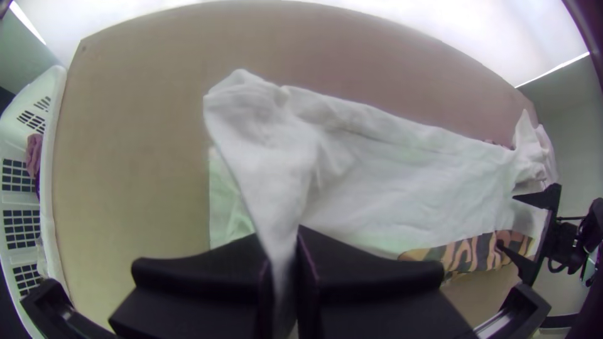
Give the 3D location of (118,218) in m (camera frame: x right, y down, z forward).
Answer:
(-0.166, 0.045, 0.163)

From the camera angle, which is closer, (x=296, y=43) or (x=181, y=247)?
(x=181, y=247)

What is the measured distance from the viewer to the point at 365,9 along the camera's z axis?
0.228 meters

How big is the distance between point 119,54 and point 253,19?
0.569ft

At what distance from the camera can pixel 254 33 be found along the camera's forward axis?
20.0 cm

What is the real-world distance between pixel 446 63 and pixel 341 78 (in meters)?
0.218

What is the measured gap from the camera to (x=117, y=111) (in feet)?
0.564

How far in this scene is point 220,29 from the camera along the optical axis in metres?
0.195

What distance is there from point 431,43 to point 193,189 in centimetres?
39.1

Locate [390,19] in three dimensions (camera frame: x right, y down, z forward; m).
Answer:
(0.154, -0.228, 0.232)

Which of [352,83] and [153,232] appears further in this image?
[352,83]

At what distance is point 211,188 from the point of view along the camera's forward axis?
180mm

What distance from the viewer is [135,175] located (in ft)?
0.559

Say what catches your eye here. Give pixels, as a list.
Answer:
- shirt (365, 176)

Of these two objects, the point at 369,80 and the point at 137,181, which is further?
the point at 369,80

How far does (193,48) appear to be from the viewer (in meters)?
0.189

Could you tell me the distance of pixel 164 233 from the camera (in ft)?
0.557

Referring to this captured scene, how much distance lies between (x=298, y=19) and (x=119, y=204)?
0.281 meters
